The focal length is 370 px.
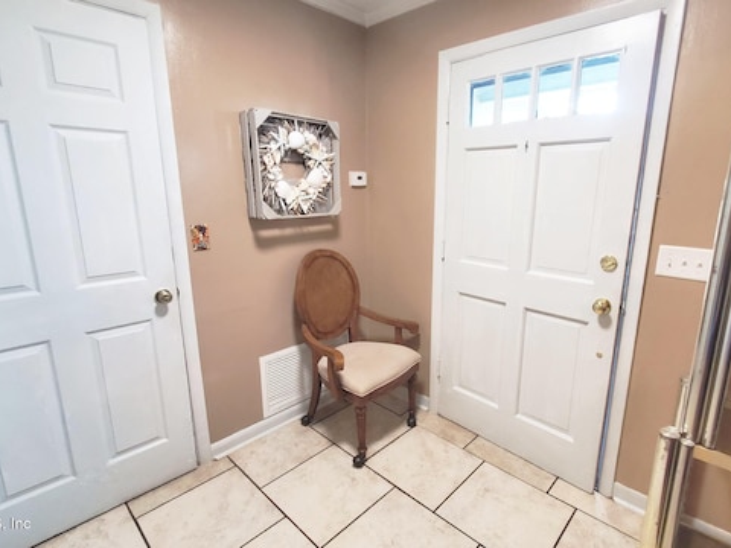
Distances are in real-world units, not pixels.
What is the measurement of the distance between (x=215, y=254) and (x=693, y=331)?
2032 mm

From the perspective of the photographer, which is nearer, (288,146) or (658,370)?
(658,370)

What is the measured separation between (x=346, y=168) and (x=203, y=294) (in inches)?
43.1

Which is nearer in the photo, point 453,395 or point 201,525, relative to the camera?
point 201,525

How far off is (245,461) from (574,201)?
200cm

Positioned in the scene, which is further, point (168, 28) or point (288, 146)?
point (288, 146)

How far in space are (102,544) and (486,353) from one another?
73.4 inches

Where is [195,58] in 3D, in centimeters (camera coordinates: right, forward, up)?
(-73, 164, 94)

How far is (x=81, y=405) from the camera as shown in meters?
1.53

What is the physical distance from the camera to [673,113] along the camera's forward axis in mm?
1296

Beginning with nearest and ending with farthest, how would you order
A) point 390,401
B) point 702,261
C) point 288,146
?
1. point 702,261
2. point 288,146
3. point 390,401

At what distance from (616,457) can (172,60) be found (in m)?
2.56

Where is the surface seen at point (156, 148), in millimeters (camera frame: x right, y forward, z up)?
(-864, 1569, 520)

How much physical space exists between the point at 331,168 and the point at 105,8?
3.60 feet

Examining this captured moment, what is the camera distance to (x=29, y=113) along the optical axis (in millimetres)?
1309

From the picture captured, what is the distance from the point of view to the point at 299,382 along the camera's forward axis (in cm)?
228

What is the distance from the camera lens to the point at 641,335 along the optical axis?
1.48 meters

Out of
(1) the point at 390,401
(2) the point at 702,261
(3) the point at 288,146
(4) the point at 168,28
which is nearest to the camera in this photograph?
(2) the point at 702,261

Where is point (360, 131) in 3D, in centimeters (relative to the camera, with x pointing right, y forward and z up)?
(-3, 230, 88)

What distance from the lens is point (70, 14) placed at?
4.40ft

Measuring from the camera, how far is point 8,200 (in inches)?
51.5

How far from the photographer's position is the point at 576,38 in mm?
1458

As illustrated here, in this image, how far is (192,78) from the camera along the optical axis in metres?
1.64
